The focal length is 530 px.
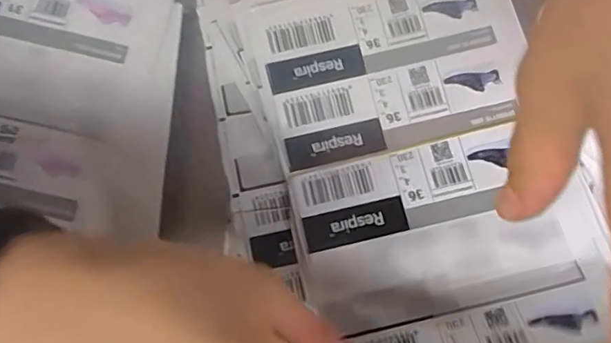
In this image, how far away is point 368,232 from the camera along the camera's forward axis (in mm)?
274

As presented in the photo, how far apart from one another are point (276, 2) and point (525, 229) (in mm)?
181

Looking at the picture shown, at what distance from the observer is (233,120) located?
0.297m

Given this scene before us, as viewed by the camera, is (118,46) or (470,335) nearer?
(470,335)

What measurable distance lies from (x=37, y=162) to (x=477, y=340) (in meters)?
0.233

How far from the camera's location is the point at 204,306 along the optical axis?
0.186 metres

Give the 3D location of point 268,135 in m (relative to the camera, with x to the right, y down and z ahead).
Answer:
(-0.020, -0.020, 0.291)

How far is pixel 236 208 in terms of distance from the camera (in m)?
0.292

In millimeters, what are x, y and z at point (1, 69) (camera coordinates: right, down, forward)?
(-161, -55, 283)

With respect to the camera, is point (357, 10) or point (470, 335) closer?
point (470, 335)

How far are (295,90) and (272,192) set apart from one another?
0.057 metres

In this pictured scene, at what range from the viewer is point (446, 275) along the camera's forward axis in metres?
0.267

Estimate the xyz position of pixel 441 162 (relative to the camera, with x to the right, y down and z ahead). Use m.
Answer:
(0.072, -0.005, 0.278)

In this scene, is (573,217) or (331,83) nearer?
(573,217)

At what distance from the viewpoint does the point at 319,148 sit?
0.284m

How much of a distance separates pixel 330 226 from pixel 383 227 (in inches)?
1.08

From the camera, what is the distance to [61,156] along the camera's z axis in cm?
27.9

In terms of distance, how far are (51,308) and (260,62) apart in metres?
0.162

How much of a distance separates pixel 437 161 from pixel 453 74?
4.9cm

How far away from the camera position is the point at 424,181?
276 mm

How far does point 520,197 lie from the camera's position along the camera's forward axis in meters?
0.173
